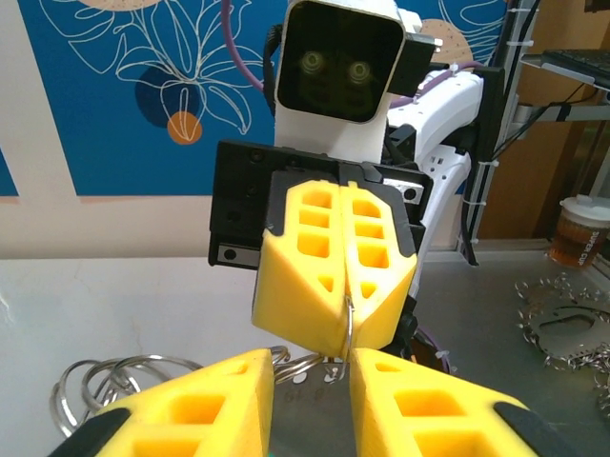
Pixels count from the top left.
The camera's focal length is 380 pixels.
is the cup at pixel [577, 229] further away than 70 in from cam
nope
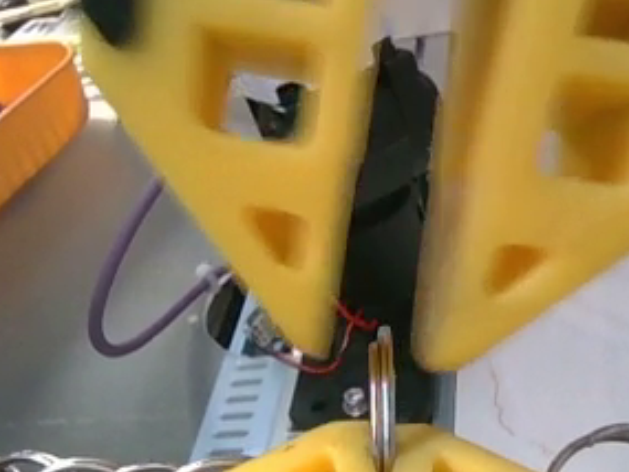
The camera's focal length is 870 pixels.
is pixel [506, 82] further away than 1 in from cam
yep
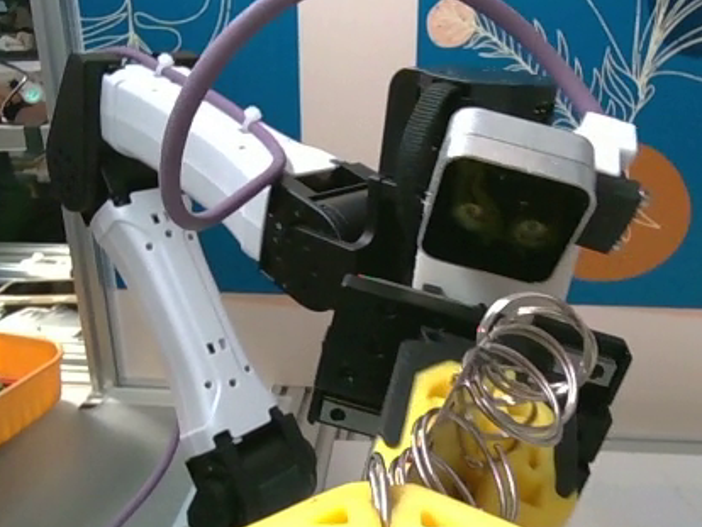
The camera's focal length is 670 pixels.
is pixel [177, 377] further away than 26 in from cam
nope
